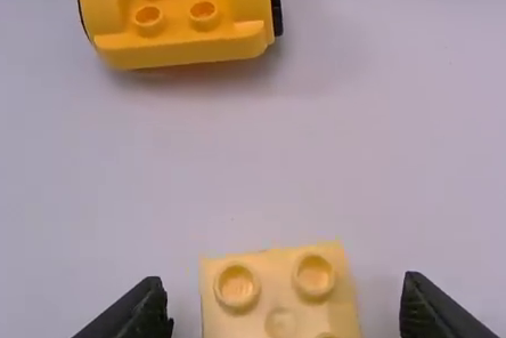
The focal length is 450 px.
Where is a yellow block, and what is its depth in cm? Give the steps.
Pixel: (282, 332)
Edge pixels: (203, 333), (358, 323)
Size in the image = sqrt((358 - 203)^2 + (333 - 323)^2) = 155 px
Physical size ≈ 3.1 cm
Distance from the camera = focal length * physical size / size in the image = 450 * 3.1 / 155 = 9.0 cm
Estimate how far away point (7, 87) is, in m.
0.15
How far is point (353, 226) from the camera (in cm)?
12.4
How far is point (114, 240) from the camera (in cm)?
12.0
